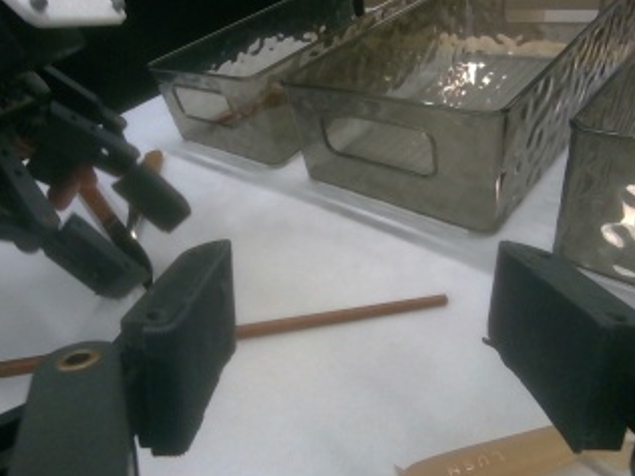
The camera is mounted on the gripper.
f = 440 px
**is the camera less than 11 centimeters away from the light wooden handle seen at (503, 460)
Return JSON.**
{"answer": false}

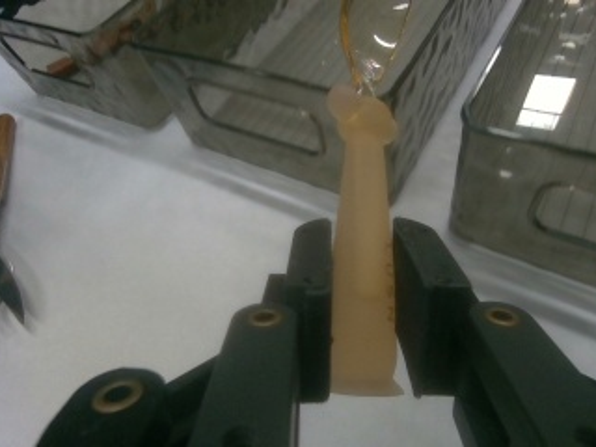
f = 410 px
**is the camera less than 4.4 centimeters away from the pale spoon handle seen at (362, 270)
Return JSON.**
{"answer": false}

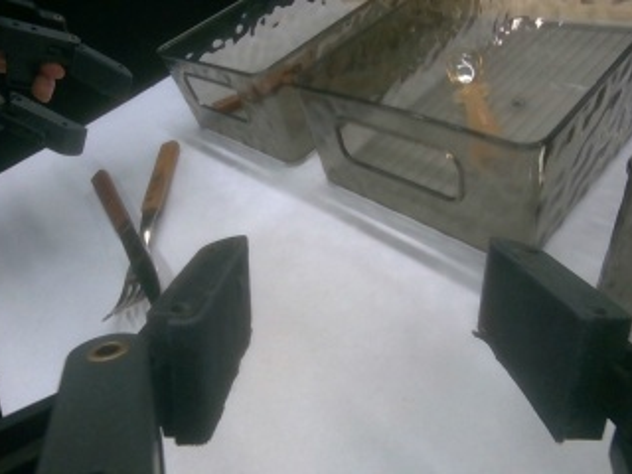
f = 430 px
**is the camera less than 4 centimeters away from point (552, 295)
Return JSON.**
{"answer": false}

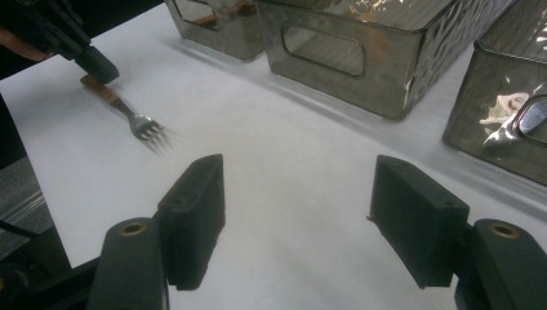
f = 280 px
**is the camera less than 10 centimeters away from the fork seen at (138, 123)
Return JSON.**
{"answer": false}

